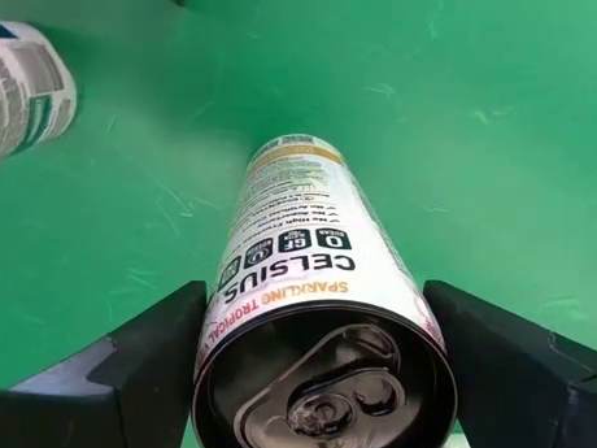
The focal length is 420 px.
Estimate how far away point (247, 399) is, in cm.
8.5
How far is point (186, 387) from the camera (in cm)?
8.4
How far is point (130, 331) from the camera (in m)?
0.075
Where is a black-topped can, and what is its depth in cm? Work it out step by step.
Pixel: (327, 383)
Endpoints: (210, 301), (425, 301)
Span in pixels = 425 - 210 = 215 px
Physical span ~ 4.6 cm
Depth = focal length * physical span / span in pixels = 420 * 4.6 / 215 = 9.0 cm
